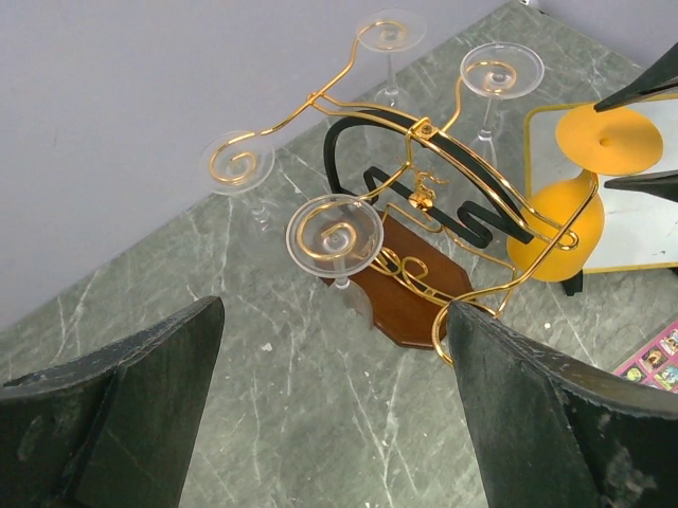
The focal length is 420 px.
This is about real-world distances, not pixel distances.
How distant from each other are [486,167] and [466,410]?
0.731 feet

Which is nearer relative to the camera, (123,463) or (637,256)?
(123,463)

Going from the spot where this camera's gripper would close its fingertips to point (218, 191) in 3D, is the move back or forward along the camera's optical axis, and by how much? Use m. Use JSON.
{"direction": "forward", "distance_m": 0.198}

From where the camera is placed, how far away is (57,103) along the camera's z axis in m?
0.44

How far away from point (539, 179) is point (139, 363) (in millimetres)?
529

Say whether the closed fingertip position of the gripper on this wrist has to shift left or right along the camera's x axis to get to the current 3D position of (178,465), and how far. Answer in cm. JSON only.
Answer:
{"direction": "left", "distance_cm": 4.4}

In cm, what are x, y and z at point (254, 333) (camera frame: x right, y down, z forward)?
(-11.2, 10.4, 56.1)

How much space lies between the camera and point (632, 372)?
0.48 metres

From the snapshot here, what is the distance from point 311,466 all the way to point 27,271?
1.509 ft

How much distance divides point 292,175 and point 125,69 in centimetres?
28.2

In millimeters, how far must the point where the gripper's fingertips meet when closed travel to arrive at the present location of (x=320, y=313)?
421

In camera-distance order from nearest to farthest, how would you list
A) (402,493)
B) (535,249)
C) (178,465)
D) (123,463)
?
(123,463) < (178,465) < (535,249) < (402,493)

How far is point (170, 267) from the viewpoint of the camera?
0.62 metres

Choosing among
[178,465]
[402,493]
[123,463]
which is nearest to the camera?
[123,463]

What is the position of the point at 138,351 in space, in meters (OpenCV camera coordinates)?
(-0.045, 0.022, 0.094)

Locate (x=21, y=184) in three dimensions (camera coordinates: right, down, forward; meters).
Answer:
(-0.367, -0.084, 0.476)

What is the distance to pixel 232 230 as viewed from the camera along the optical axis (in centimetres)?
63.9

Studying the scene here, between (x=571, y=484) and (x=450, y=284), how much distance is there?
491 millimetres

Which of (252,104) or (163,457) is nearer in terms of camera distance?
(163,457)

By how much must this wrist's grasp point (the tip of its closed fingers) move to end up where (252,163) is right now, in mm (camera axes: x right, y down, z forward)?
(-75, -99, 208)

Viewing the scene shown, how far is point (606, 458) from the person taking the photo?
0.198ft

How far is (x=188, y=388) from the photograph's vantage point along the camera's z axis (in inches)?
4.64

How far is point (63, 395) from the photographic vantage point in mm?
66

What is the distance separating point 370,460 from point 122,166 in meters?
0.48

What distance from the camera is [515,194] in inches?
11.98

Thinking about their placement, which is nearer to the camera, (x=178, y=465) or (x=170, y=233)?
(x=178, y=465)

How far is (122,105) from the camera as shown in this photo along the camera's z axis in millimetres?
484
